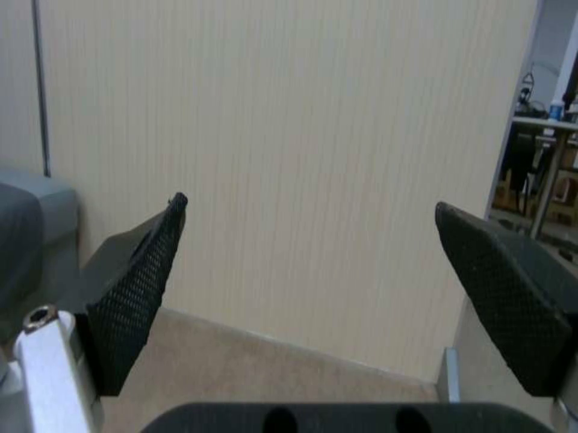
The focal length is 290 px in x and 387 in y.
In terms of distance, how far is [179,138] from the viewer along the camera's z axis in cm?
88.1

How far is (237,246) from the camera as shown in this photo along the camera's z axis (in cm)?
92.3

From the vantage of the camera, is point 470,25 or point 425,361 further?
point 425,361

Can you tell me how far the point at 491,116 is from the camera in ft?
2.459

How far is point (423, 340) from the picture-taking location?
0.893 metres

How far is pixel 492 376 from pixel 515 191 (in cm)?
358.8

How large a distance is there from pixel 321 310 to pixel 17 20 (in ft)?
3.664

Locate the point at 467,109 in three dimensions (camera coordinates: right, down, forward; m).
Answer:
(0.452, -0.207, 0.755)

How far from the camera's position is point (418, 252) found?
2.770ft

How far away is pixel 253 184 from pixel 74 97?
59.3 centimetres

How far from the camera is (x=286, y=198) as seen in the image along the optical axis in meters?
0.871

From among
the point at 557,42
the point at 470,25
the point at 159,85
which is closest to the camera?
the point at 470,25

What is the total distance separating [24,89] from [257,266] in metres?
0.832

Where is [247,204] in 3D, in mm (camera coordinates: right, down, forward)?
(-130, -29, 890)

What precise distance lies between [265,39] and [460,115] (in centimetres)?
53.1

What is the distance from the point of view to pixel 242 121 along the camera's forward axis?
2.773 feet

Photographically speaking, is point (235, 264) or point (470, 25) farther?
point (235, 264)

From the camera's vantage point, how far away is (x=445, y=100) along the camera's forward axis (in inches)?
29.82

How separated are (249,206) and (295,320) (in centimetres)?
30.7

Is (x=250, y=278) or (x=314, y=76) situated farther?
(x=250, y=278)

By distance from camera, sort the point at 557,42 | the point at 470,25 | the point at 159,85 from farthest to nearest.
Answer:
the point at 557,42 → the point at 159,85 → the point at 470,25

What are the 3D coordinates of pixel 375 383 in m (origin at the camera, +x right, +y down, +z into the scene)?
(0.255, 0.377, 0.890)

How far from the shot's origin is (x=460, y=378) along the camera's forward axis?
3.159ft
